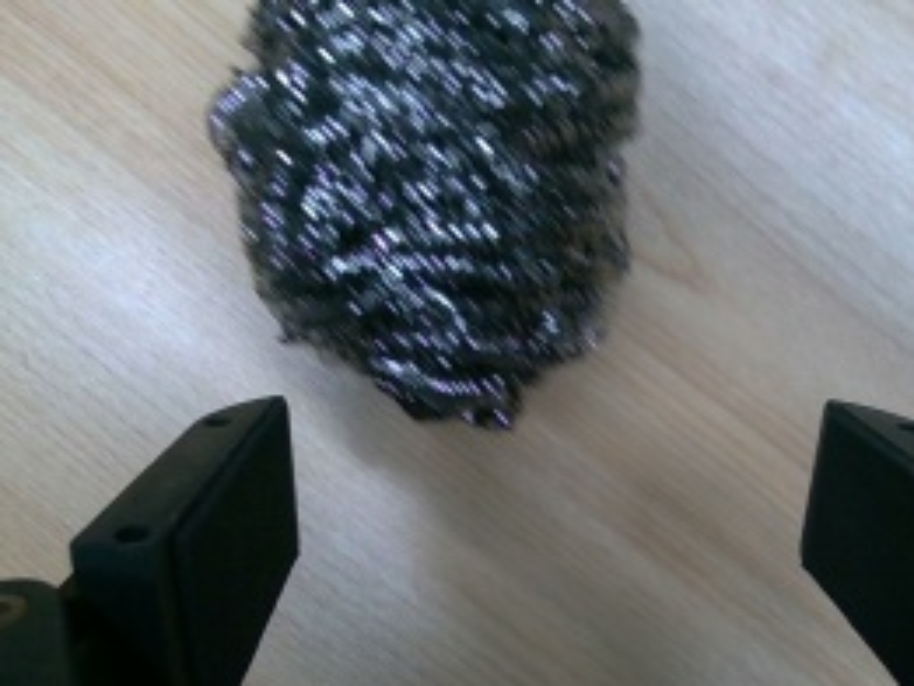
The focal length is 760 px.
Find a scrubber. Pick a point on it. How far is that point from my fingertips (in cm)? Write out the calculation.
Where the fingertips would meet: pixel (549, 463), depth ≈ 11.2 cm
Scrubber: pixel (432, 194), depth ≈ 8.2 cm
Forward = object depth - fingertip depth = 8.2 - 11.2 = -3.0 cm
Right of the fingertips ≈ -1.5 cm
Down from the fingertips ≈ -3.1 cm
Straight-line distance = √(forward² + right² + down²) = √((-3.0)² + (-1.5)² + (-3.1)²) = 4.6 cm
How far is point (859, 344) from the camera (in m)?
0.124
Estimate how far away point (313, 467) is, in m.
0.135
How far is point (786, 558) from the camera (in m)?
0.129
